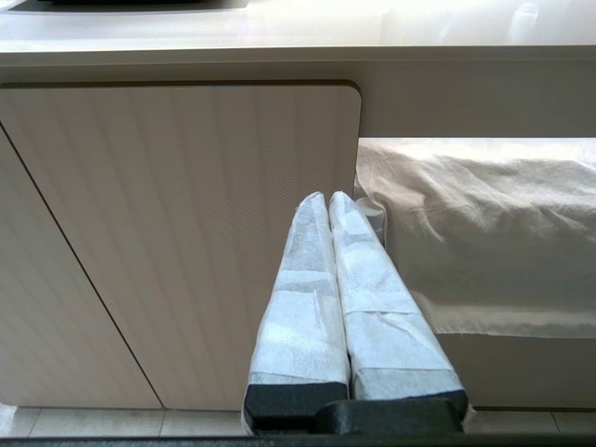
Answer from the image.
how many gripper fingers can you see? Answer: two
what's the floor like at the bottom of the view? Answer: light-coloured tiles
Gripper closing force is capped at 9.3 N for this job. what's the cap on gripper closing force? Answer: 9.3 N
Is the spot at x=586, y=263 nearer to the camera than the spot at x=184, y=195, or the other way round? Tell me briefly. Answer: The spot at x=184, y=195, I think.
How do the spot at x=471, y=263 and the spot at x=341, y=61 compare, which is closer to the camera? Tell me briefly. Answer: Going with the spot at x=341, y=61.
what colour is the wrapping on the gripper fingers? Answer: white
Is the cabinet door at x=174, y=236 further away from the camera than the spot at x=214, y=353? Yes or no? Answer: No.
